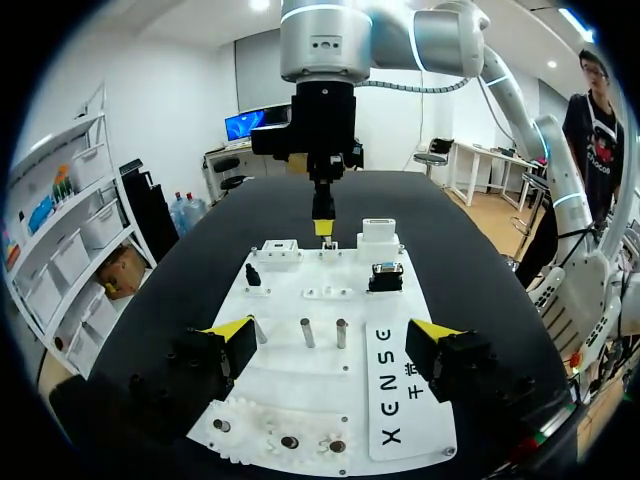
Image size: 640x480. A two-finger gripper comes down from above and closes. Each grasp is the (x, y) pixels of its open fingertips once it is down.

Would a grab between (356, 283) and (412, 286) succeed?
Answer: Yes

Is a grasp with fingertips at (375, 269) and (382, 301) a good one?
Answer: Yes

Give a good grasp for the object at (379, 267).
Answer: [[360, 284], [408, 285]]

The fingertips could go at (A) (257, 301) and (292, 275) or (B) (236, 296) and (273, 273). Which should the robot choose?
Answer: B

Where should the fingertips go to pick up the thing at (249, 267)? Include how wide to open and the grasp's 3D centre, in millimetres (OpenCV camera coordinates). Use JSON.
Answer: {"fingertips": [[245, 288], [264, 280]], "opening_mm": 28, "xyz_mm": [-95, 51, 254]}

